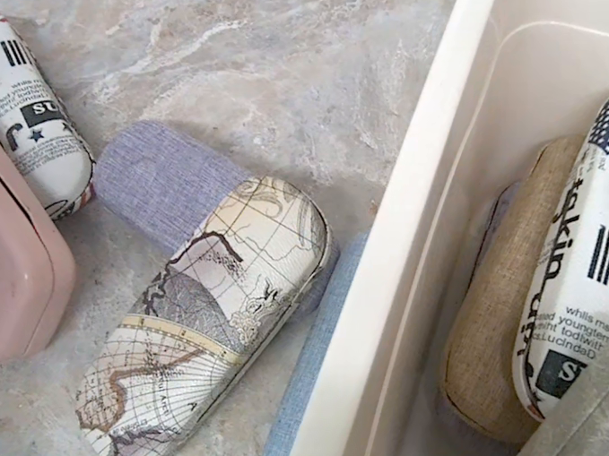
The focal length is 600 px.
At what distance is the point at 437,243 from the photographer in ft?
0.709

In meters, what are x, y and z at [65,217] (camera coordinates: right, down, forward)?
(-0.146, -0.004, 0.409)

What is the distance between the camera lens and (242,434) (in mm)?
329

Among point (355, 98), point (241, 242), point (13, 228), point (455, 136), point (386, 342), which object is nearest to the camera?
point (386, 342)

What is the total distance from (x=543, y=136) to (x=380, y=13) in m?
0.196

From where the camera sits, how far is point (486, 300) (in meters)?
0.264

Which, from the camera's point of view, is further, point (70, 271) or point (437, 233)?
point (70, 271)

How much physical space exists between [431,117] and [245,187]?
0.144 meters

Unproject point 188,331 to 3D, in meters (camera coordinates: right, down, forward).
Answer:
(-0.055, 0.049, 0.308)

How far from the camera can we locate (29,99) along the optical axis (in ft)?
1.330

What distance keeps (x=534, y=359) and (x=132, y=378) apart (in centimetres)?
19.4

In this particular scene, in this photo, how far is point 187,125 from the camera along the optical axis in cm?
43.6

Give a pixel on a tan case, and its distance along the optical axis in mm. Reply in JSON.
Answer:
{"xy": [498, 304], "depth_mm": 261}

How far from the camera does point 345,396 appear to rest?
0.514 feet

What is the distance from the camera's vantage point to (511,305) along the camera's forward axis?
0.260 metres

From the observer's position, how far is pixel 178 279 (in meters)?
0.316

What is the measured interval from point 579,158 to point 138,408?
9.38 inches

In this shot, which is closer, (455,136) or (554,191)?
(455,136)
